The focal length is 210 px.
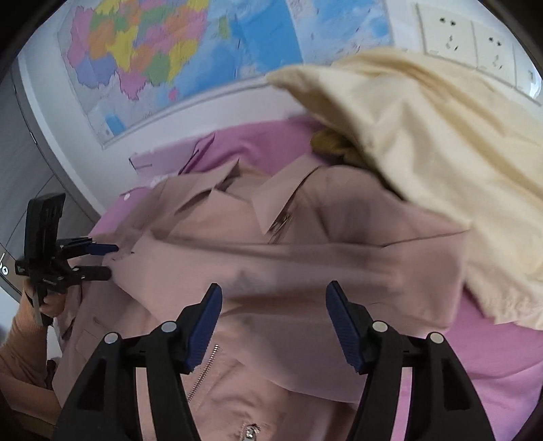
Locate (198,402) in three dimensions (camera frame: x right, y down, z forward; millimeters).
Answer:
(-65, 149, 126)

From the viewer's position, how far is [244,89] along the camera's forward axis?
29.1 cm

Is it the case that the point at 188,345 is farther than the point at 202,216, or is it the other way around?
the point at 202,216

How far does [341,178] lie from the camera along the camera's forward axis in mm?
193

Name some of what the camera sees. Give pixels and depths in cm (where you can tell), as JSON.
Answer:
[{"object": "cream garment", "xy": [424, 142], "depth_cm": 11.1}, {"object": "coloured wall map", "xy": [152, 51]}]

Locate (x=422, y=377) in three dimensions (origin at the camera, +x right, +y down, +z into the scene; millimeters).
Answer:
(54, 53, 46)

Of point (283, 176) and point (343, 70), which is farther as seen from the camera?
point (283, 176)

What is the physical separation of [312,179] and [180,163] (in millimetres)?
374

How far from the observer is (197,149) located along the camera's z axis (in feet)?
1.316

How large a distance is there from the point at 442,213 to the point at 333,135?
0.551 feet

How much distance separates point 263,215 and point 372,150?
13.6 centimetres

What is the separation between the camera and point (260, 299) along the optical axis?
0.523ft

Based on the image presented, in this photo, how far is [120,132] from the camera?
45.6cm

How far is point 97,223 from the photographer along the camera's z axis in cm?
43.0

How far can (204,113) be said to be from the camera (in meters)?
0.353

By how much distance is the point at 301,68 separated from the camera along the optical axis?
0.154 meters

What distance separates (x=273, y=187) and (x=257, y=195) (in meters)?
0.022

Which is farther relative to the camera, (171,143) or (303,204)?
(171,143)
